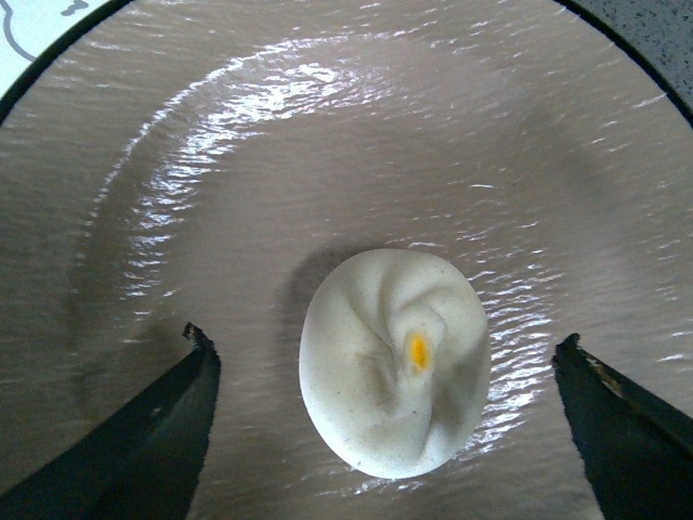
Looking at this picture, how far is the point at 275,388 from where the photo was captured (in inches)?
4.37

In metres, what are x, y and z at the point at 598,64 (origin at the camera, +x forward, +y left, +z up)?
(0.129, -0.076, 0.061)

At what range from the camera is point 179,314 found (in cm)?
11.0

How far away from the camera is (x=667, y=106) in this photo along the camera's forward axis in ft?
0.418

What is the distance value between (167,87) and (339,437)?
9.8 cm

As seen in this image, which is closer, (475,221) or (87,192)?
(87,192)

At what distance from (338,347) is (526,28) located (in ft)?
0.358

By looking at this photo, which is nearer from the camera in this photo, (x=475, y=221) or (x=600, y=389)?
(x=600, y=389)

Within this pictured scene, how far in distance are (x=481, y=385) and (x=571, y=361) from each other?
2.1cm

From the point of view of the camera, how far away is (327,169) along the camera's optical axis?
0.126 metres

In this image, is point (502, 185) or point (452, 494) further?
point (502, 185)

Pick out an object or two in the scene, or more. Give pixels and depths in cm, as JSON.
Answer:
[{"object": "bun", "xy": [395, 363], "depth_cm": 9.7}, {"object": "plate", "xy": [326, 163], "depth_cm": 12.6}]

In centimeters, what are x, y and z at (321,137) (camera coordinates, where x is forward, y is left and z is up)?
(12.7, 0.7, 3.8)

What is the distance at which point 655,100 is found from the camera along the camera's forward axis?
12.8 cm

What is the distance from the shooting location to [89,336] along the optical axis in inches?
4.06

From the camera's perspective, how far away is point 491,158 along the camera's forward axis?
13.4 centimetres

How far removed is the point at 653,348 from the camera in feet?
0.408

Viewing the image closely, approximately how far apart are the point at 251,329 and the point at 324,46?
0.083 m
